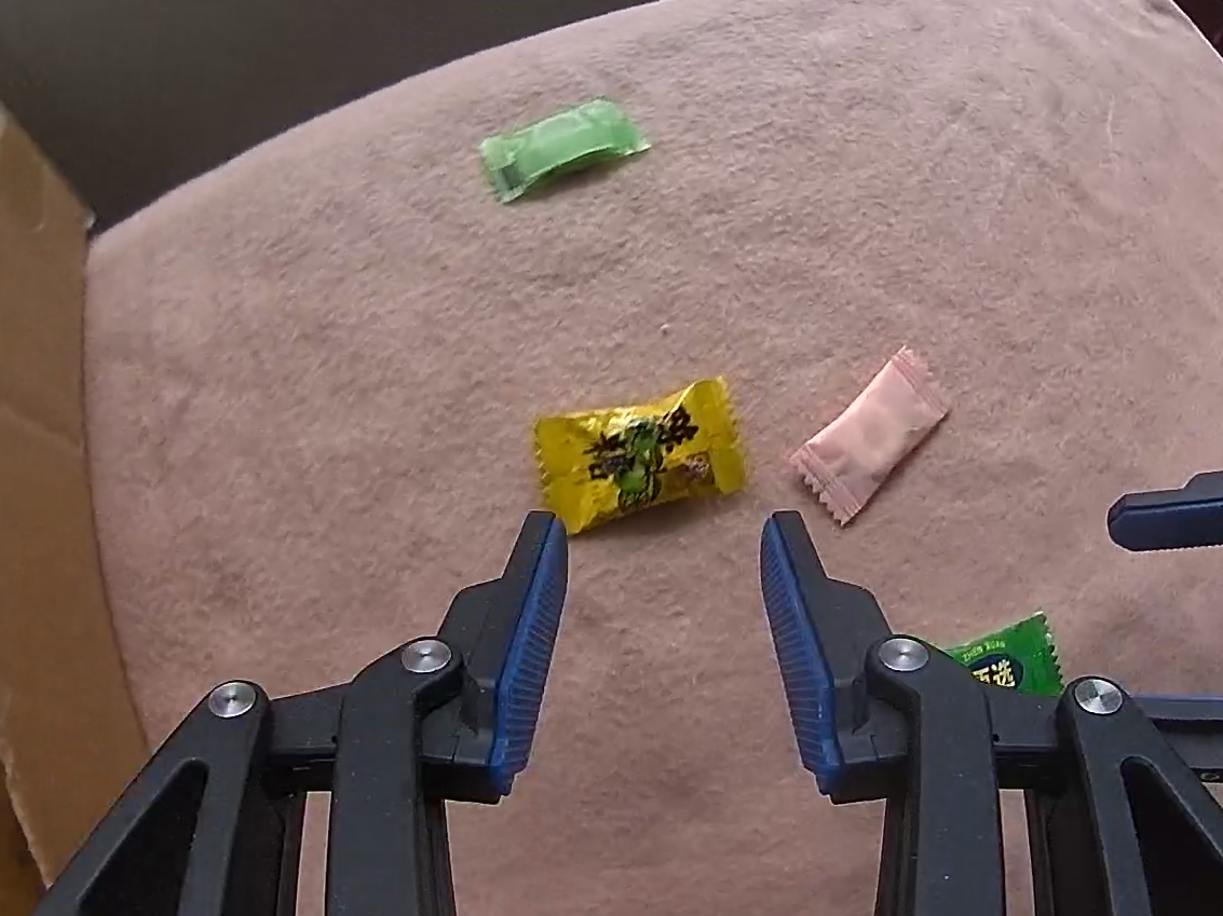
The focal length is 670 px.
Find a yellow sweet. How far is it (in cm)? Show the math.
Position in the image: (640, 454)
Opposite edges: (539, 481), (738, 434)
Apparent size = sqrt((738 - 539)^2 + (481 - 434)^2) = 204 px
True size: about 4.9 cm
Depth = focal length * true size / apparent size = 670 * 4.9 / 204 = 16.1 cm
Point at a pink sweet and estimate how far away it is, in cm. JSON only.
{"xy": [872, 436], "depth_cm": 16.6}
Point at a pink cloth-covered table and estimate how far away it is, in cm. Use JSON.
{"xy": [1002, 161], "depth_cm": 21.6}
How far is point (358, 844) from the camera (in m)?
0.047
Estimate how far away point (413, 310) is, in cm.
17.1
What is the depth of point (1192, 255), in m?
0.214
